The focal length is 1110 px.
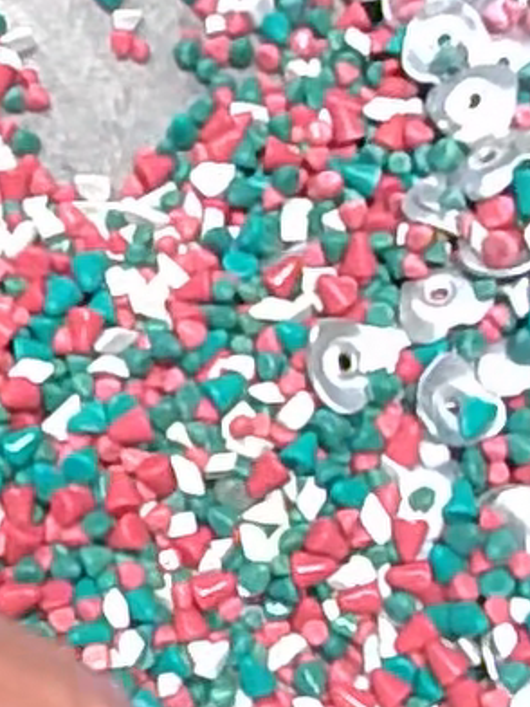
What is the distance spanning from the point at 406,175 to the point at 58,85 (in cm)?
15.9

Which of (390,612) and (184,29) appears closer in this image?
(390,612)

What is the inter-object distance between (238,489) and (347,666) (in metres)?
0.079

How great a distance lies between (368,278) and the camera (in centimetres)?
44.7

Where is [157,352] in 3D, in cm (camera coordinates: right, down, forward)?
(-4.2, 0.1, 44.1)

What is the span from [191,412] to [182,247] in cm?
7.7

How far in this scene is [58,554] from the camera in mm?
412

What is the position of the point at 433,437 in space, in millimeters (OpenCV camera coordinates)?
(64, 32, 421)

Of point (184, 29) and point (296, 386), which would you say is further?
point (184, 29)

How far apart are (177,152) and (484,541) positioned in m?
0.213

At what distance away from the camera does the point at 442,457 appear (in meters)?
0.421

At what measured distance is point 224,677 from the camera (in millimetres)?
407

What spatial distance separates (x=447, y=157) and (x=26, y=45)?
0.629 ft

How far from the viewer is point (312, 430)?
420mm

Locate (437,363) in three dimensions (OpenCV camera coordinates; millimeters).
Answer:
(66, 5, 427)

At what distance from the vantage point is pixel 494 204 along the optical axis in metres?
0.435

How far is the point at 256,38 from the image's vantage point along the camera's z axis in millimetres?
515

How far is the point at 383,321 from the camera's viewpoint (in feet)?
1.447

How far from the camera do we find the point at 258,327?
441 millimetres

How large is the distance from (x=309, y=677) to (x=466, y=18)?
0.910 ft
